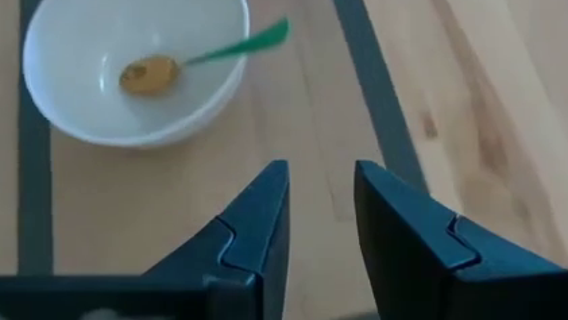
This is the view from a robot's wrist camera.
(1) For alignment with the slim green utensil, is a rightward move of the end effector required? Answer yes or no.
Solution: No
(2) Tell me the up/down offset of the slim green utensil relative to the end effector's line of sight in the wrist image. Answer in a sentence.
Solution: To bring the jaws onto the slim green utensil vertically in the wrist view, the gripper should travel 0.5 cm up.
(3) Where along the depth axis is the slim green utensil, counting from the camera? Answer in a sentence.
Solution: The estimated depth of the slim green utensil from the camera is 25.6 cm.
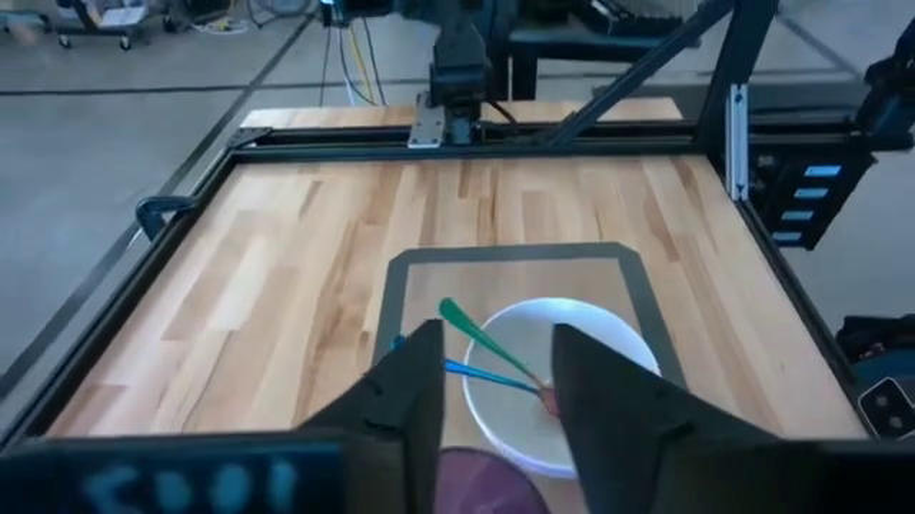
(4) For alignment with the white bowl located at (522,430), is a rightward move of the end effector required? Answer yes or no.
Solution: Yes
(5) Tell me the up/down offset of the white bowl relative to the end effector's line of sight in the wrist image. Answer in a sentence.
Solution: To bring the jaws onto the white bowl vertically in the wrist view, the gripper should travel 19.3 cm down.
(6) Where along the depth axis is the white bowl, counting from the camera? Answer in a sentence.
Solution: The estimated depth of the white bowl from the camera is 36.2 cm.
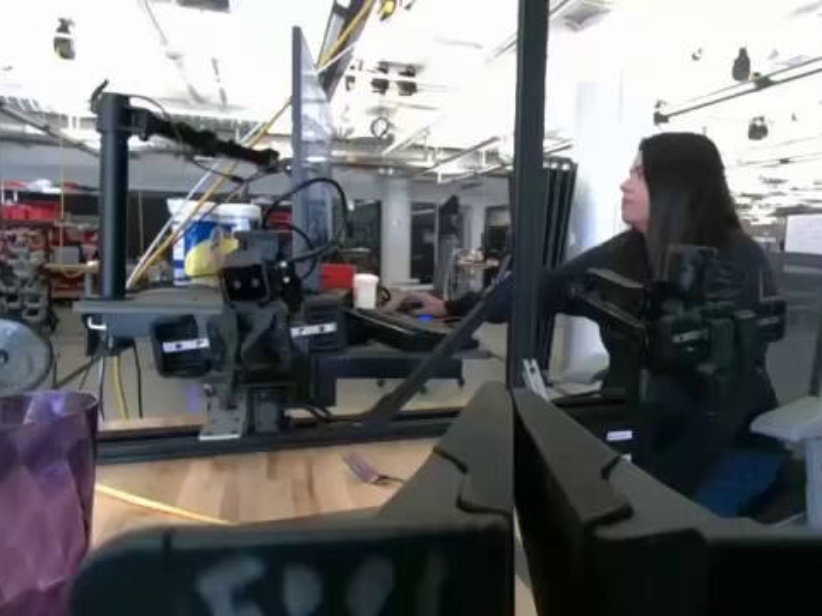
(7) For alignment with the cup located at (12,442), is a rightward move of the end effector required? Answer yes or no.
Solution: No
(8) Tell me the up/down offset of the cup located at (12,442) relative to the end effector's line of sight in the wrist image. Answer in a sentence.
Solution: To bring the jaws onto the cup located at (12,442) vertically in the wrist view, the gripper should travel 11.8 cm down.
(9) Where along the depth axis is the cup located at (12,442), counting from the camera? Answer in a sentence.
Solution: The estimated depth of the cup located at (12,442) from the camera is 30.8 cm.
